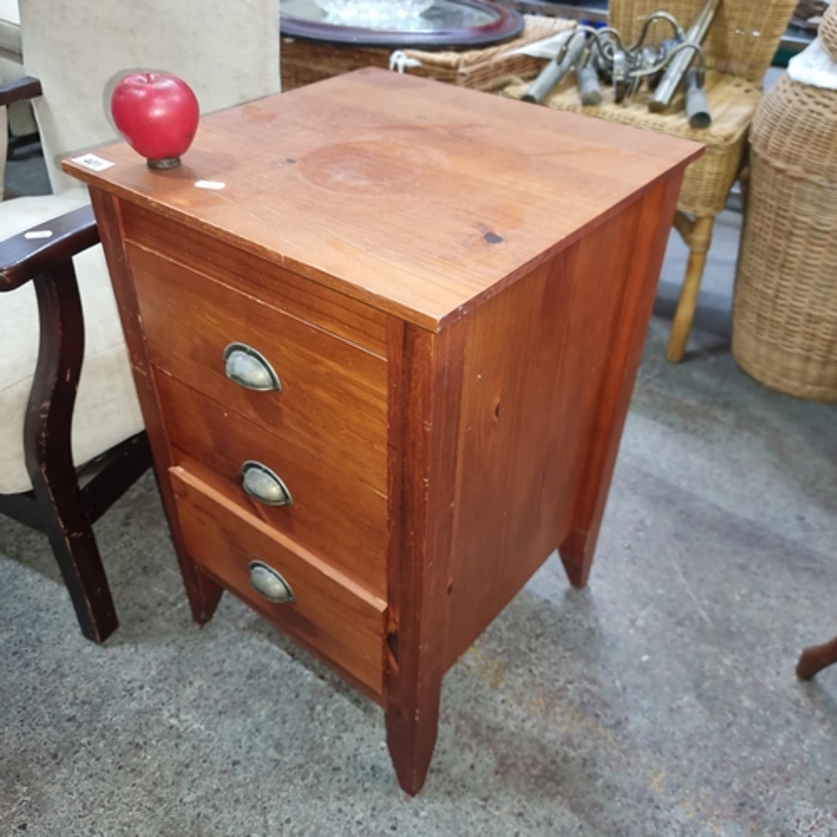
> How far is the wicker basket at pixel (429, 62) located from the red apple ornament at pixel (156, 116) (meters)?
My estimate is 0.917 meters.
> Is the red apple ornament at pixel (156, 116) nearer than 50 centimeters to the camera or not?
no
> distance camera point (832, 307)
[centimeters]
Close to 188.6 centimeters.
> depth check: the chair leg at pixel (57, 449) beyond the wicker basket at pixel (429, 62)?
no
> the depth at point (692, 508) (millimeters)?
Approximately 1779 millimeters.
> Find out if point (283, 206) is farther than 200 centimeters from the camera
no
